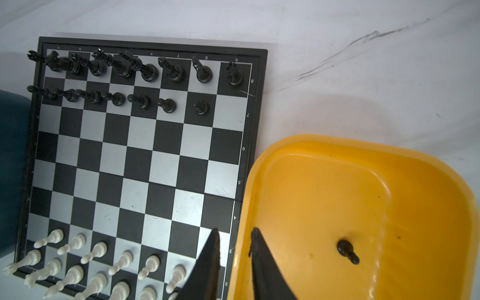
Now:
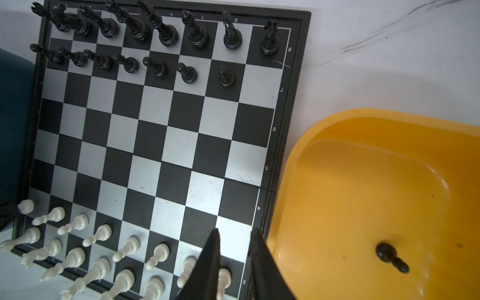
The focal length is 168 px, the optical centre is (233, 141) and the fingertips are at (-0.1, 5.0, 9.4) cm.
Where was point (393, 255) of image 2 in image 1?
[349, 249]
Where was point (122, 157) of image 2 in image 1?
[113, 181]
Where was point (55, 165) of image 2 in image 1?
[52, 191]
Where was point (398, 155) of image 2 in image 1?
[349, 164]
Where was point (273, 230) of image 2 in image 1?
[245, 237]
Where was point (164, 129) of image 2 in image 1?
[150, 153]
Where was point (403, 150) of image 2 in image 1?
[351, 159]
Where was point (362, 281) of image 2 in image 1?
[327, 274]
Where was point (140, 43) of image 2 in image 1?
[125, 79]
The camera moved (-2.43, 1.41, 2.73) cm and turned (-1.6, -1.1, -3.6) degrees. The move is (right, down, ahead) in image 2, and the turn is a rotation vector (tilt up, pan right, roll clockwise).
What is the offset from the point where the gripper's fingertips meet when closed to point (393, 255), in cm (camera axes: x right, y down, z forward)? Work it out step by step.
In image 1: (349, 249)
Lens distortion: small
With the camera's turn undone = (349, 249) rotated by (1.6, 1.1, 3.6) degrees = (345, 251)
Disparity in x = 345 - 393 = -48 px
Pixels from centre = 345 - 233 = 112 px
Depth = (focal length × move right - pixels from centre × move ahead) / disparity = (168 × (-2.43) - 112 × 2.73) / (-48) = (-408.24 - 305.76) / (-48) = -714 / (-48) = 14.9 cm
Right of the camera ≈ 14.2 cm
Down from the camera ≈ 9.5 cm
Offset = (right, down, depth) - fingertips = (14.2, 9.5, 14.9) - (-0.1, 5.0, 9.4) = (14.3, 4.5, 5.5) cm
Is that point where the fingertips would close? no
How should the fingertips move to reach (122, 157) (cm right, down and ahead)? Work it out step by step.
In image 1: (113, 181)
Lens distortion: small, but non-square pixels can throw off triangulation
Depth by eye ≈ 19.0 cm
Right of the camera = (x - centre x) × depth / focal length = (122 - 233) × 19.0 / 168 = -12.6 cm
Down from the camera = (y - centre y) × depth / focal length = (157 - 141) × 19.0 / 168 = 1.8 cm
Offset = (right, down, depth) - fingertips = (-12.6, 1.8, 19.0) - (-0.1, 5.0, 9.4) = (-12.5, -3.2, 9.6) cm
Is that point where the fingertips would close? no
